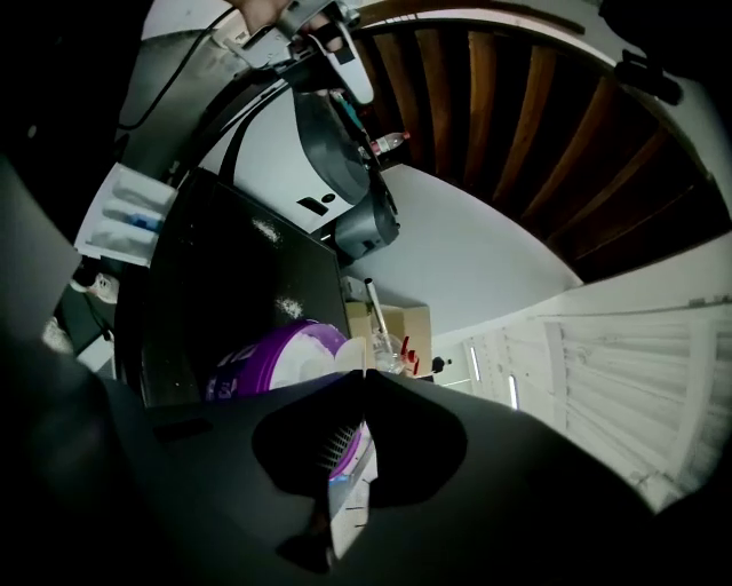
Which sits in front relative to the camera, the tub at pixel <268, 355> or the spot at pixel <420, 339>? Write 'missing' for anything that's not in the picture. -> tub at pixel <268, 355>
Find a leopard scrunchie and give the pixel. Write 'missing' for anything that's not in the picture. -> missing
Depth of the spot at pixel <491, 335> from the viewer, in cm? -> 331.7
Figure out the depth difference between the spot at pixel <416, 141> and the closer spot at pixel <368, 205>
I need it in cm. -> 20.4
